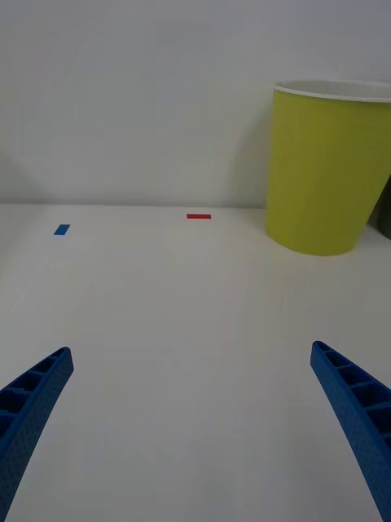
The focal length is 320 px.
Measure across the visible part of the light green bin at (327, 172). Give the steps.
Physical size ≈ 28.6 cm
Edge pixels: (324, 255), (334, 81)
Size in the image = √((334 - 324)² + (255 - 81)²) = 174 px
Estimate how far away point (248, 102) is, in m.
0.54
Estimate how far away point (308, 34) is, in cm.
49.0
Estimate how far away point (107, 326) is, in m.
0.37
